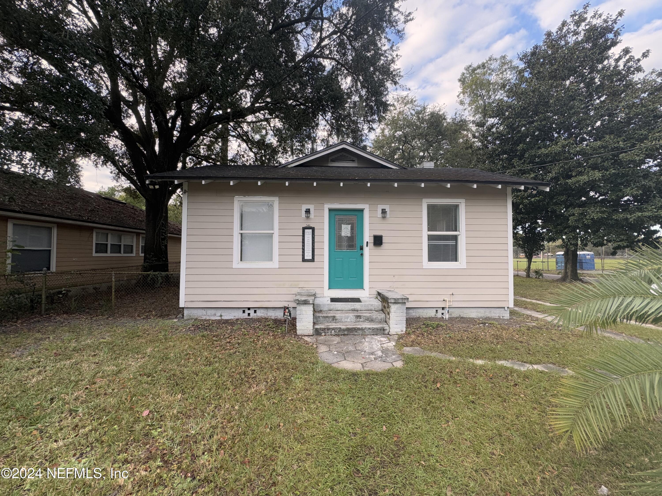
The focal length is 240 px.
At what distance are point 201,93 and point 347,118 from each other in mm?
4990

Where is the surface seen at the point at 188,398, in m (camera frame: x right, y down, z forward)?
(-1.43, 1.52, 2.44)

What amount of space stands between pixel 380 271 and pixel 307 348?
237 centimetres

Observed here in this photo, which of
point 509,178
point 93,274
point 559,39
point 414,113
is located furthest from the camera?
point 414,113

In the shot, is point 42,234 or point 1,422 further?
point 42,234

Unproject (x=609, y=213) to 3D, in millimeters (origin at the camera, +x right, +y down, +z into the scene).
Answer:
(10803, -1339, 9391)

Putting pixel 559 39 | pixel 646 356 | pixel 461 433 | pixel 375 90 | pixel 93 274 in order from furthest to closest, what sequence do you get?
pixel 559 39
pixel 375 90
pixel 93 274
pixel 461 433
pixel 646 356

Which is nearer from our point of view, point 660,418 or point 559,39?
point 660,418

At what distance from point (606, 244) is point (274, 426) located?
14.2 meters

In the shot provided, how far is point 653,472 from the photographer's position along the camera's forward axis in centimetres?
122

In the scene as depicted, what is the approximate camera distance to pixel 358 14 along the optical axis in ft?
26.6

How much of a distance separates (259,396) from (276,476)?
2.97ft

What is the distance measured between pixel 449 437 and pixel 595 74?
15604 mm

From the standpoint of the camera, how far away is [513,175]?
11984mm

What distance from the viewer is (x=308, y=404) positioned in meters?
2.38

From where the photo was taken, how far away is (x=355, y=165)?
22.1ft

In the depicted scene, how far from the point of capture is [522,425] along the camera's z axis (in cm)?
212

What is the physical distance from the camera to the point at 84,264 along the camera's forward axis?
27.8 ft

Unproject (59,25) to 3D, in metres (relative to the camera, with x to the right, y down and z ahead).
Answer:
(-5.57, -4.58, 4.96)

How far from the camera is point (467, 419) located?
2203 millimetres

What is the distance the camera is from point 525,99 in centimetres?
1097

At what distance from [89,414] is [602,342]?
6.92 meters

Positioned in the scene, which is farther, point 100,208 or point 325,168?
point 100,208
